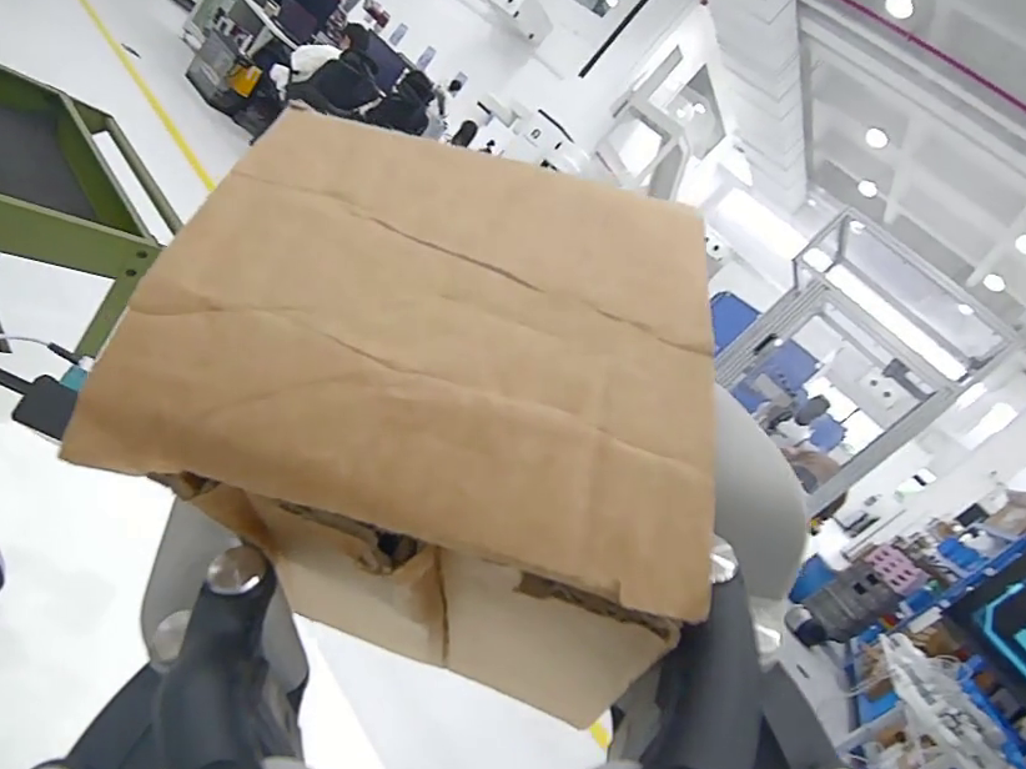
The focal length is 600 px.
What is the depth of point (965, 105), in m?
3.959
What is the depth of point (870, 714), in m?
3.316
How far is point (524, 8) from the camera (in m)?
5.661
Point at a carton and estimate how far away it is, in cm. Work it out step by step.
Location: (433, 401)
Edge pixels: (148, 273), (712, 498)
Size in pixels = √((712 − 148)² + (498 − 273)²) = 607 px
Real size ≈ 8.2 cm
Distance from the camera = focal length × real size / size in pixels = 600 × 8.2 / 607 = 8.1 cm
